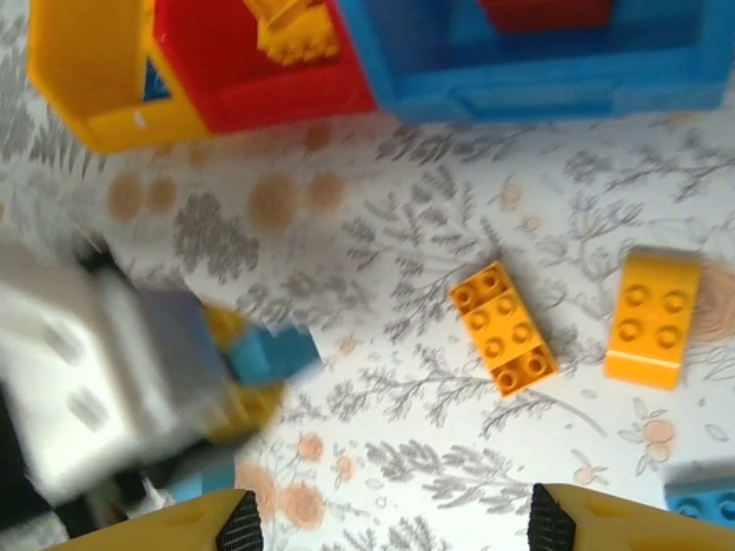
Taking x to grow rightward, would the offset dx = x_centre - x_object for the yellow block near <658, 285> be negative or positive? negative
Taking the red lego near <560, 8> as zero, is the gripper's sideways error toward the camera's left or right? left
If a grasp were aimed at the exact centre of this view, on which side of the gripper would the yellow block near <658, 285> be, right or left? right
Which half of the photo, left or right, would you crop off to get rid of the red lego near <560, 8>? right
